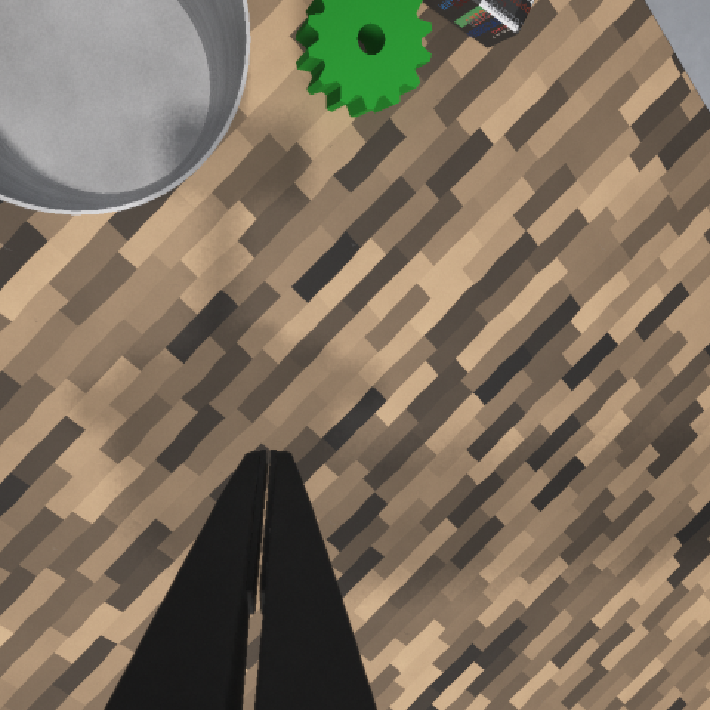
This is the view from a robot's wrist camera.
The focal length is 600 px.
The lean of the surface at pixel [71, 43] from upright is 90°.
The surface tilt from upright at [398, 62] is 90°.
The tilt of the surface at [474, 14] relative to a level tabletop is 90°.
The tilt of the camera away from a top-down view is 22°.
